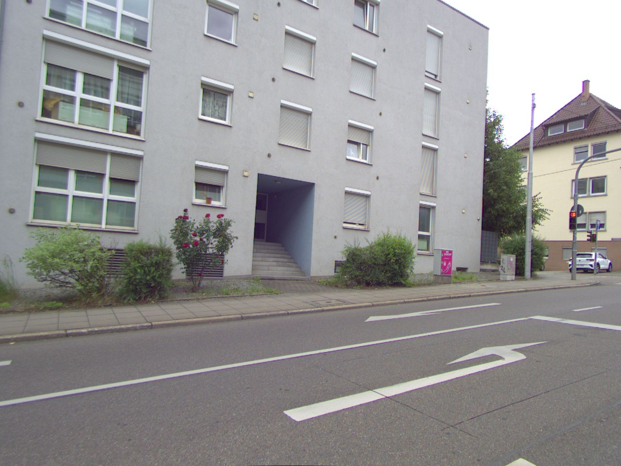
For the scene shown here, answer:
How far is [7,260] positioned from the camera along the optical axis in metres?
9.13

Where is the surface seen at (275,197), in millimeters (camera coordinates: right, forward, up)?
(-1646, 17602, 1585)

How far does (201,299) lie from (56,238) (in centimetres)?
354

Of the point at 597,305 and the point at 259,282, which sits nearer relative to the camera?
the point at 597,305

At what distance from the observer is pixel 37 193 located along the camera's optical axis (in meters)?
10.2

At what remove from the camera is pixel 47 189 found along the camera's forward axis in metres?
10.3

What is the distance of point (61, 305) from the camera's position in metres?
8.09

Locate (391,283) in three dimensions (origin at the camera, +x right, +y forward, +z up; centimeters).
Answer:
(284, 1364, -171)

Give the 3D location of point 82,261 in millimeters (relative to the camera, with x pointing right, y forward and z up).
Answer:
(-5245, 8516, -626)

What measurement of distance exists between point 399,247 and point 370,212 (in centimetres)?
344

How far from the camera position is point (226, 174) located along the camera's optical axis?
42.6 ft

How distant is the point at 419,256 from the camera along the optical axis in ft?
60.4

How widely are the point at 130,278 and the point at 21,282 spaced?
11.6ft

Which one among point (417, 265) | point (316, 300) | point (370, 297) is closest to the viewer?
point (316, 300)

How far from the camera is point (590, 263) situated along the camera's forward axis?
1172 inches

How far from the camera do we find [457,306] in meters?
9.58

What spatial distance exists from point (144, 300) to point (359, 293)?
5934 mm

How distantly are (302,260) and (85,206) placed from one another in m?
7.84

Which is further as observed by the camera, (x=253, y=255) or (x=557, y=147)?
(x=557, y=147)

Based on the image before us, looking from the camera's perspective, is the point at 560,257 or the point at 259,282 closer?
the point at 259,282

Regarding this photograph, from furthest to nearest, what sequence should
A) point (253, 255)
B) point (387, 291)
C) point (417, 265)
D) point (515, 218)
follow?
point (515, 218)
point (417, 265)
point (253, 255)
point (387, 291)

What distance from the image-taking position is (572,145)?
35.6 meters

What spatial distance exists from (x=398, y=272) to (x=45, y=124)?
470 inches
